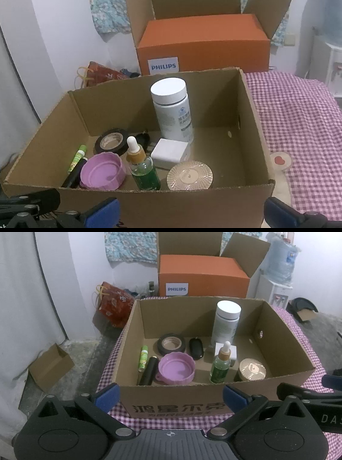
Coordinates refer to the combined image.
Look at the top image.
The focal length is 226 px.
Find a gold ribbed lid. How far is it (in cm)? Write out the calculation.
Position in the image: (190, 177)
Opposite edges: (167, 175), (213, 175)
Span in pixels = 213 − 167 = 46 px
Physical span ≈ 5.6 cm
Depth = focal length × physical span / span in pixels = 226 × 5.6 / 46 = 27.5 cm
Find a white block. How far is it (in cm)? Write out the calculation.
Position in the image: (169, 152)
Opposite edges: (167, 169), (172, 140)
Span in pixels = √((172 − 167)² + (169 − 140)²) = 29 px
Physical span ≈ 4.5 cm
Depth = focal length × physical span / span in pixels = 226 × 4.5 / 29 = 35.1 cm
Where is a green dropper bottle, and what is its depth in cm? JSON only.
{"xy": [143, 169], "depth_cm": 27.2}
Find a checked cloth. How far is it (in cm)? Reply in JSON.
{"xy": [315, 133], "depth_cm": 36.6}
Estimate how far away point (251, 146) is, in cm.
25.8
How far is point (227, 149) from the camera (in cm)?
35.8
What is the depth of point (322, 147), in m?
0.338
